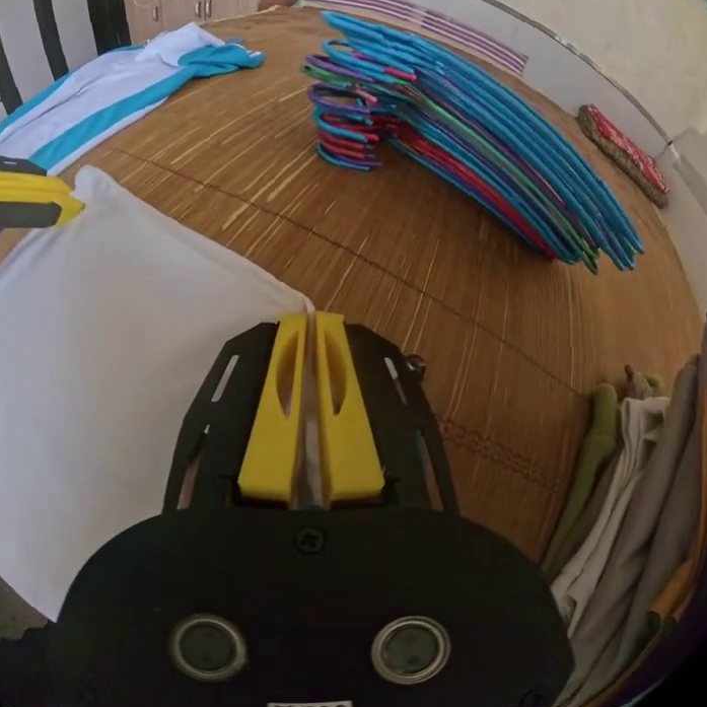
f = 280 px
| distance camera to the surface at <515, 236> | 30 cm |
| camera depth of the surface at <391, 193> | 26 cm |
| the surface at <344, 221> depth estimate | 23 cm |
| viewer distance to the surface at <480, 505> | 19 cm |
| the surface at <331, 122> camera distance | 21 cm |
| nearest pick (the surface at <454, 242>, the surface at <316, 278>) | the surface at <316, 278> |
